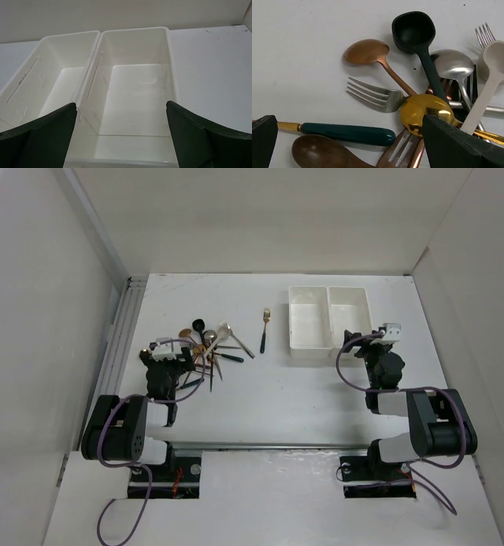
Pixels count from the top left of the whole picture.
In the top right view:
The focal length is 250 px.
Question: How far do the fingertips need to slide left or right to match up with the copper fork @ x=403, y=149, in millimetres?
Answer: 46 mm to the right

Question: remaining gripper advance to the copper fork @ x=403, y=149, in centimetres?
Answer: 1.5 cm

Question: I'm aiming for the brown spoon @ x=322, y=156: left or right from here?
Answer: left

